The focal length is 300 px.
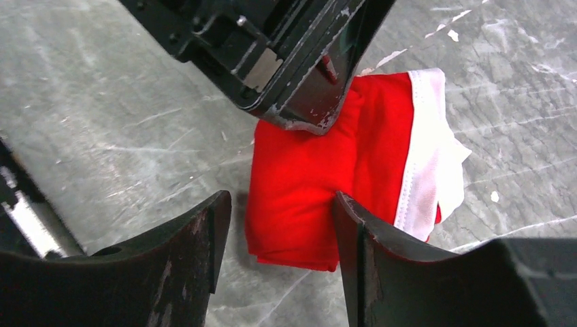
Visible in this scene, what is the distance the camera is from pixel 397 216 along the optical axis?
6.03 inches

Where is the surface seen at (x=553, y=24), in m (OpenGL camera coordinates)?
(0.189, 0.100, -0.213)

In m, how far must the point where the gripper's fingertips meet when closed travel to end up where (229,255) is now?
0.047

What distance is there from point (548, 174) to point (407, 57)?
13.5 cm

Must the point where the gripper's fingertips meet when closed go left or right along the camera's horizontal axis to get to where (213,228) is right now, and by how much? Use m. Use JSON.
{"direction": "left", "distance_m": 0.027}

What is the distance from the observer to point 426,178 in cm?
15.7

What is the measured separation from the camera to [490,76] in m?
0.201

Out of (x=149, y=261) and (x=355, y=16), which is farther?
(x=355, y=16)

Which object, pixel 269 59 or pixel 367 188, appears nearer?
pixel 269 59

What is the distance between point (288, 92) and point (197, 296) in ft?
0.241

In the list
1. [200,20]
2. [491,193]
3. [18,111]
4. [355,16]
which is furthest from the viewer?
[491,193]

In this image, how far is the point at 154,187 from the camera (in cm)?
15.7

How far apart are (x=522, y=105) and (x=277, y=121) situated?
206 millimetres

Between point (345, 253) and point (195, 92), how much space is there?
115mm

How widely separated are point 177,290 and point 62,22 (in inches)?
6.01

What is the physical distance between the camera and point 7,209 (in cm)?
14.3

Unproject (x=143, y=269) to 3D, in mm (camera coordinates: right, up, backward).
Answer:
(-33, -24, -64)

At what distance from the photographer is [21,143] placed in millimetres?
145

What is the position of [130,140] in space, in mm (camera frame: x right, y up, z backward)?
(-86, 11, -155)

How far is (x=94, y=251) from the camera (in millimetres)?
150

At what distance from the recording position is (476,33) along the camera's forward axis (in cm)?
20.0

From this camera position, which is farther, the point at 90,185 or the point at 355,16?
the point at 90,185

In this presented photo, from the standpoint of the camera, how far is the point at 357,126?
0.159m

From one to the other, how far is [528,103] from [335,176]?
0.164 m

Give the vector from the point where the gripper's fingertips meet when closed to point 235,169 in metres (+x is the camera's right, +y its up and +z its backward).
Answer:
(-0.027, 0.015, -0.016)

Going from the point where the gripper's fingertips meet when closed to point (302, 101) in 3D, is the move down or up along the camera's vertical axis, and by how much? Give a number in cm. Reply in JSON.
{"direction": "up", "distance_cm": 4.0}

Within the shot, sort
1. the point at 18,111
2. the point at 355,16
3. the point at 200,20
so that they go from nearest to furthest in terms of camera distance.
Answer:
the point at 200,20 → the point at 355,16 → the point at 18,111
